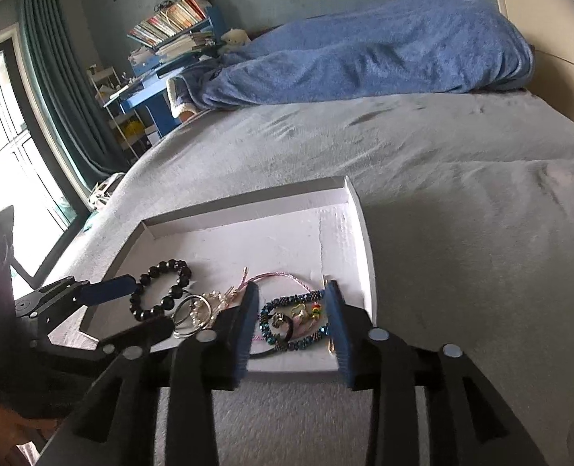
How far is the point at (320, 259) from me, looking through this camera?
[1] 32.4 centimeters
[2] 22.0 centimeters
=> [2]
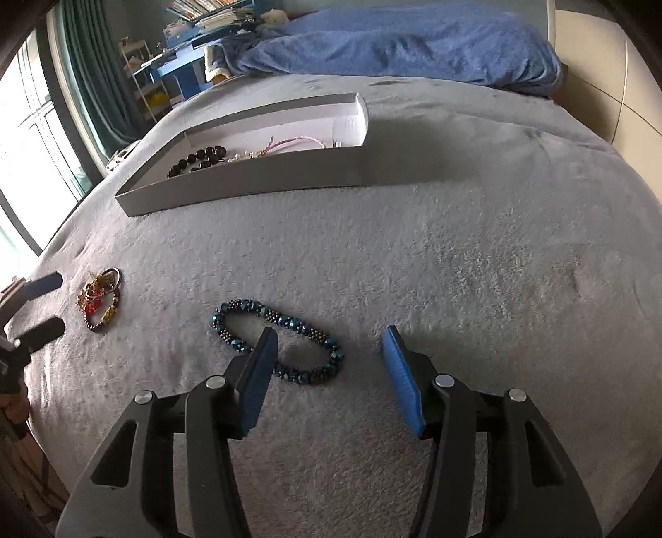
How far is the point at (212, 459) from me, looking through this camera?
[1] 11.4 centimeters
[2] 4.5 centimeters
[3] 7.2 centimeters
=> [2]
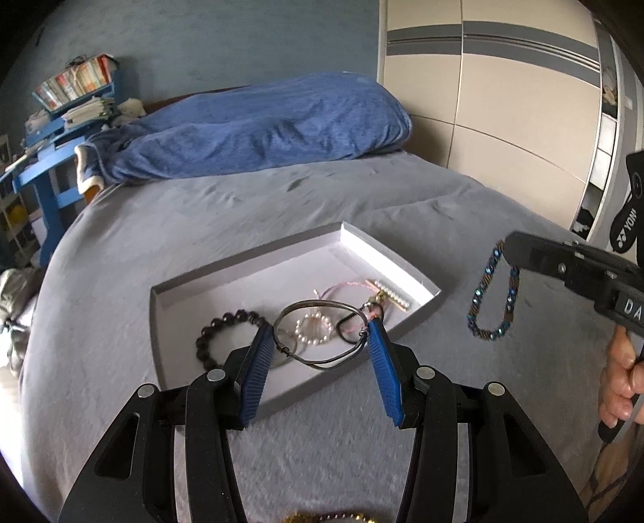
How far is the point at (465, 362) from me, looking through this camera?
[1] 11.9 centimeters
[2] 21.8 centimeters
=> [2]
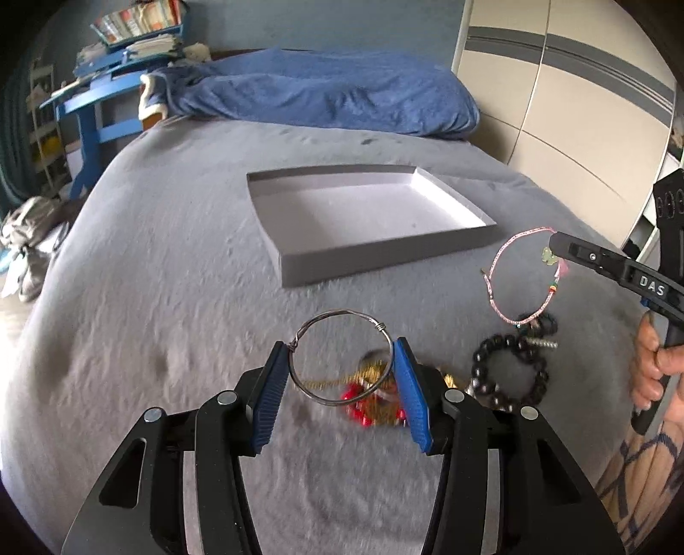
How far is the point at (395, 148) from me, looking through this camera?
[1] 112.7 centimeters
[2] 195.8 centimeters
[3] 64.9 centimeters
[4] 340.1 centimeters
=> [3]
